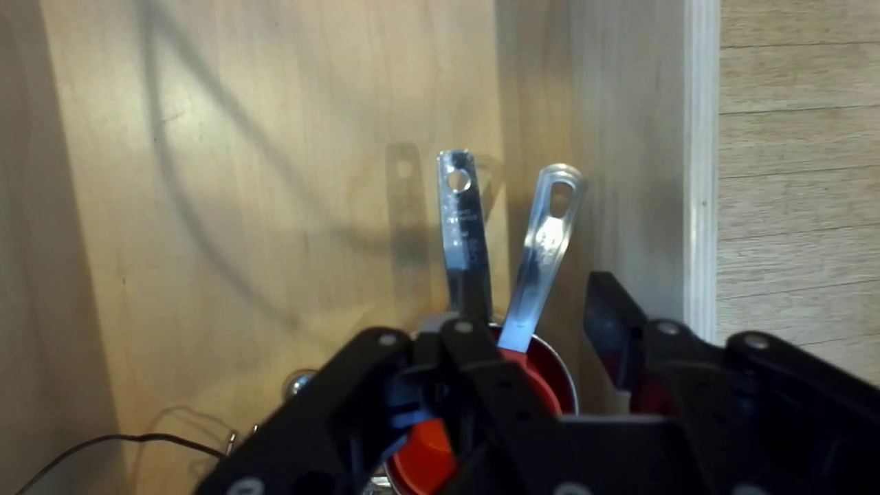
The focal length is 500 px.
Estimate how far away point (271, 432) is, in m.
0.088
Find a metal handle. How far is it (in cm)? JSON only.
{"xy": [548, 234], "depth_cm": 19.7}
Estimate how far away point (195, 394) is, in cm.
23.3
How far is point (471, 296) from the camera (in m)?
0.144
